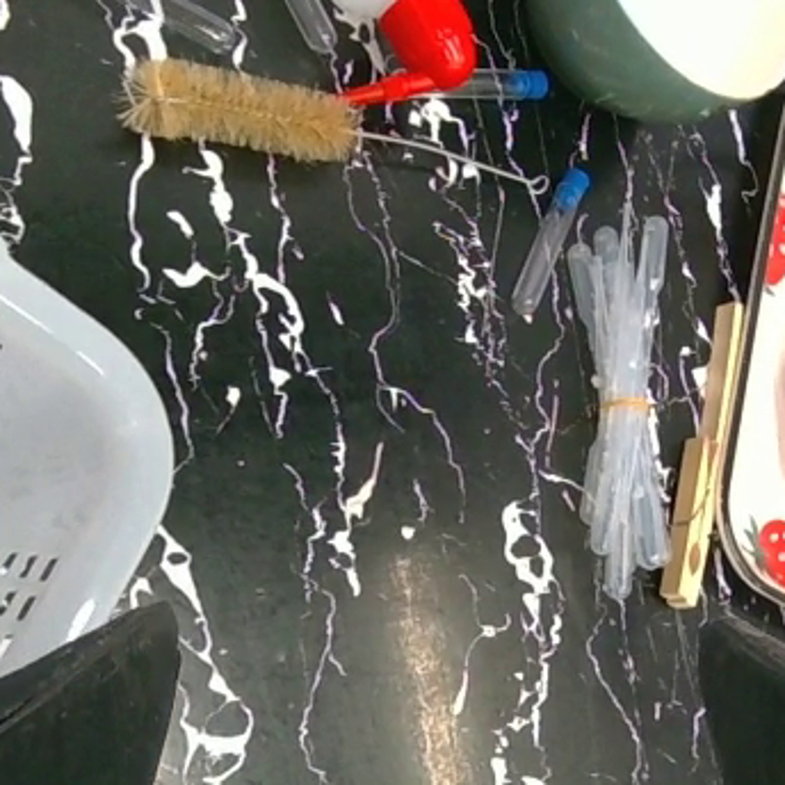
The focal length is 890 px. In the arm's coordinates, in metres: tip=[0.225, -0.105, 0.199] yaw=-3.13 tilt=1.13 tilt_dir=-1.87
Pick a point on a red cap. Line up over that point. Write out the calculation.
Red cap: pixel (427, 26)
Where the gripper would land: (139, 647)
Error right in the picture ≈ 0.085 m
Error up in the picture ≈ 0.253 m
Picture right, in the arm's axes = (cos(yaw), sin(yaw)) = (cos(-3.13), sin(-3.13)) = (-1.000, -0.012)
Picture up, in the arm's axes = (-sin(yaw), cos(yaw)) = (0.012, -1.000)
Move = error right × picture right + error up × picture up = 0.085 × (-1.000, -0.012) + 0.253 × (0.012, -1.000) = (-0.082, -0.254) m
Goal = tip + move = (0.225, -0.105) + (-0.082, -0.254) = (0.143, -0.359) m
Distance to move = √((-0.082)² + (-0.254)²) = 0.267 m
Lined up already (within 0.02 m)? 0.267 ≥ 0.02, so no
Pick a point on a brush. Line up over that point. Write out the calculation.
Brush: pixel (179, 101)
Where the gripper would land: (139, 647)
Error right in the picture ≈ -0.007 m (measured parallel to the ground, though from here the point appears right of the landing spot)
Error up in the picture ≈ 0.196 m
Picture right, in the arm's axes = (cos(yaw), sin(yaw)) = (cos(-3.13), sin(-3.13)) = (-1.000, -0.012)
Picture up, in the arm's axes = (-sin(yaw), cos(yaw)) = (0.012, -1.000)
Move = error right × picture right + error up × picture up = -0.007 × (-1.000, -0.012) + 0.196 × (0.012, -1.000) = (0.009, -0.196) m
Goal = tip + move = (0.225, -0.105) + (0.009, -0.196) = (0.234, -0.301) m
Distance to move = √(0.009² + (-0.196)²) = 0.196 m
Lined up already (within 0.02 m)? 0.196 ≥ 0.02, so no
